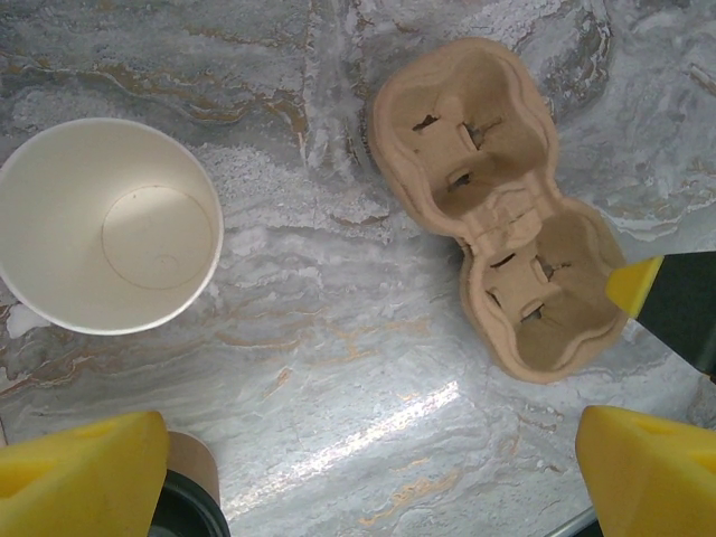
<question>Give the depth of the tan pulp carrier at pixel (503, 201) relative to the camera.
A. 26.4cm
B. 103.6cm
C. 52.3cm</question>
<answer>A</answer>
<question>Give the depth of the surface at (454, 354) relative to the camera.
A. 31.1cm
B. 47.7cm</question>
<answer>A</answer>
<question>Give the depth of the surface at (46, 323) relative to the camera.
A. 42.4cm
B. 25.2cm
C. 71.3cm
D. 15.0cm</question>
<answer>B</answer>
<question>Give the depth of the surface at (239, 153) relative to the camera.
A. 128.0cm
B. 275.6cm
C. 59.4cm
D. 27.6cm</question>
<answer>D</answer>
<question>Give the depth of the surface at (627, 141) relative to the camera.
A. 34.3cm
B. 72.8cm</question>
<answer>A</answer>
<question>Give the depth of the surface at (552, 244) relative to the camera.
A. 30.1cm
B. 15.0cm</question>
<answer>A</answer>
